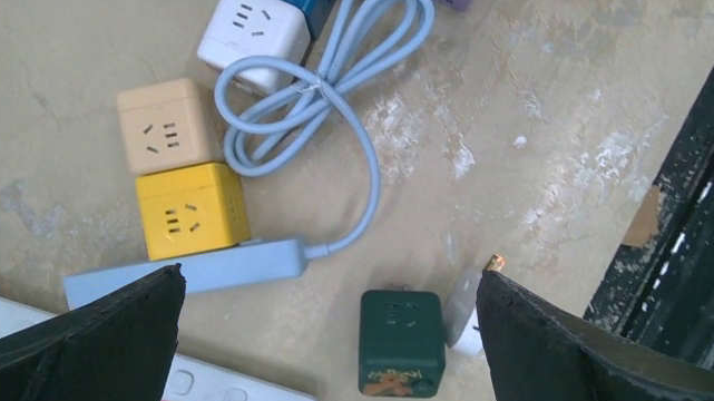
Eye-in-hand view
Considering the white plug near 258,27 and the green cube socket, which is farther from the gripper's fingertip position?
the white plug
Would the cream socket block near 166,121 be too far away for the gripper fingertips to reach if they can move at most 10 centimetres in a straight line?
yes
